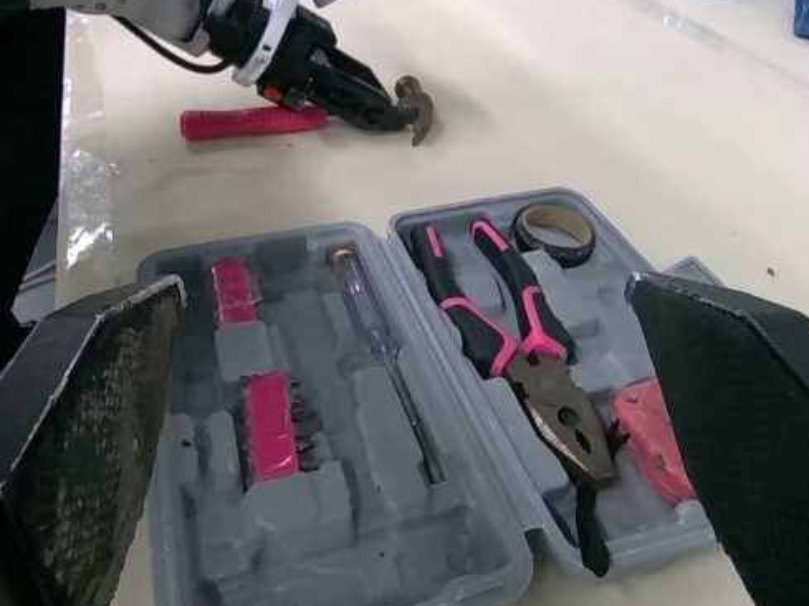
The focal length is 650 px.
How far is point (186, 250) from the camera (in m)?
0.329
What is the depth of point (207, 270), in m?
0.329
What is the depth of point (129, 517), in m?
0.077
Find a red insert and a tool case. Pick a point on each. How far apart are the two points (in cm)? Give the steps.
Red insert: at (272, 434), depth ≈ 24.9 cm
Tool case: at (349, 555), depth ≈ 22.2 cm
Offset in the image plane ≈ 4.5 cm
Depth offset = 24.9 − 22.2 = 2.7 cm
Total distance = √(offset in the image plane² + depth offset²) = √(4.5² + 2.7²) = 5.2 cm
